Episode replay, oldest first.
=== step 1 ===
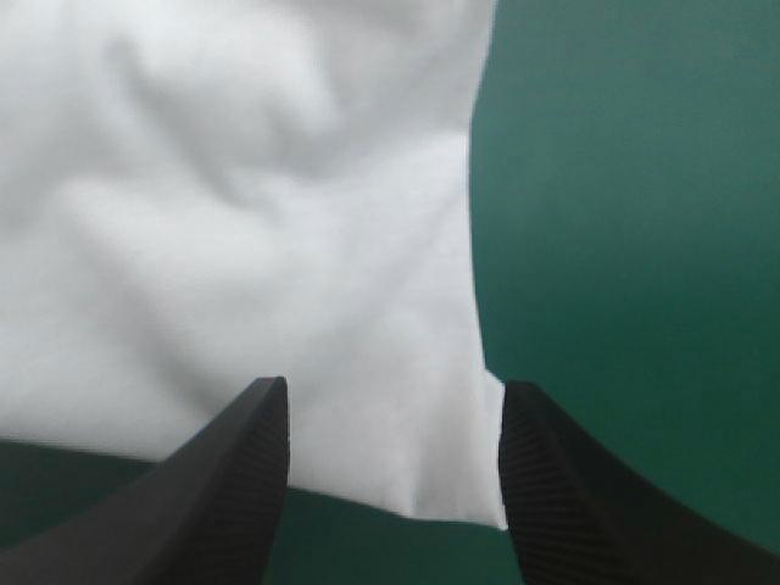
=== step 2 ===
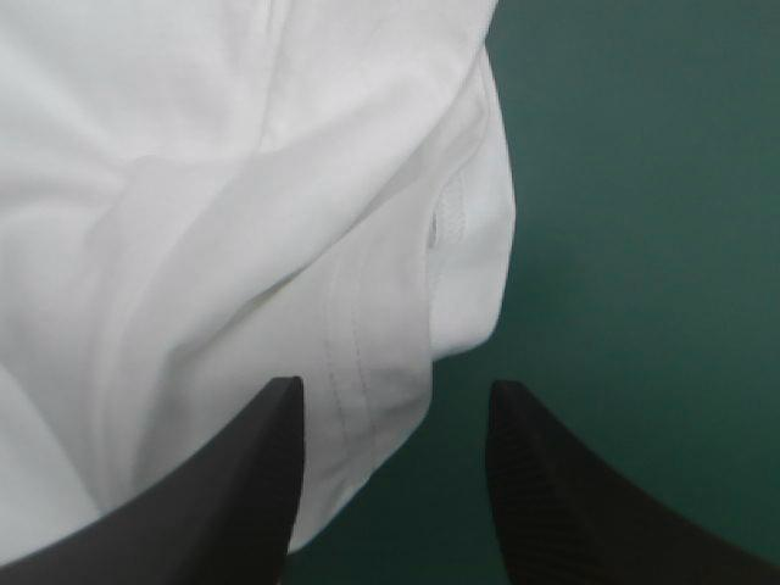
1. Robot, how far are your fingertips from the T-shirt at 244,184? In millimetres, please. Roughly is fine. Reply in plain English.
About 83 mm from the T-shirt at 244,184.
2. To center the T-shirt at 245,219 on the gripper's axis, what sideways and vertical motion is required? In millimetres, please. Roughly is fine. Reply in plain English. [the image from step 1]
You'd go 33 mm left and 35 mm up.
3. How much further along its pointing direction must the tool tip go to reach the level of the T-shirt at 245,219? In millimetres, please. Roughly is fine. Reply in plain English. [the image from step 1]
25 mm in the pointing direction.
